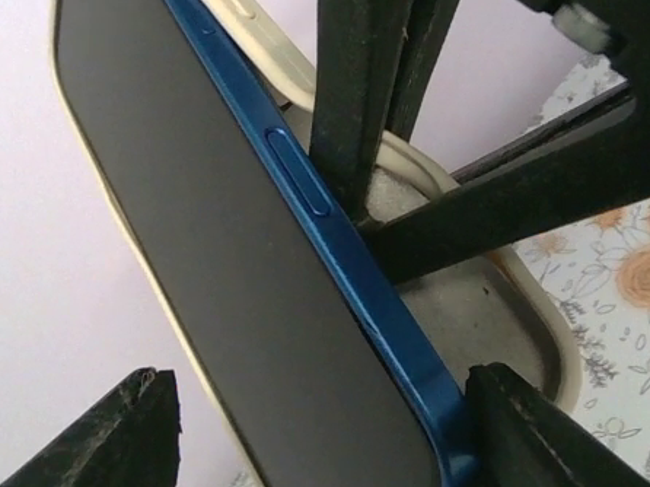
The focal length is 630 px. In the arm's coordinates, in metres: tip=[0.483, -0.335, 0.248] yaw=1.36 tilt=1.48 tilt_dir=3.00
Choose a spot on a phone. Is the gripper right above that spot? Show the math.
Phone: at (182, 235)
Where the gripper would land: (356, 434)
Error right in the image ~ -0.029 m
Error up in the image ~ 0.052 m
Image right, in the arm's axes = (cos(yaw), sin(yaw)) = (cos(1.36), sin(1.36)) = (0.209, 0.978)
Image up, in the arm's axes = (-sin(yaw), cos(yaw)) = (-0.978, 0.209)
Move = error right * image right + error up * image up = -0.029 * (0.209, 0.978) + 0.052 * (-0.978, 0.209) = (-0.057, -0.017) m
New position = tip + move = (0.483, -0.335) + (-0.057, -0.017) = (0.426, -0.352) m
Length of the move = sqrt((-0.057)**2 + (-0.017)**2) = 0.059 m
Lined up (within 0.02 m)? 0.059 >= 0.02, so no
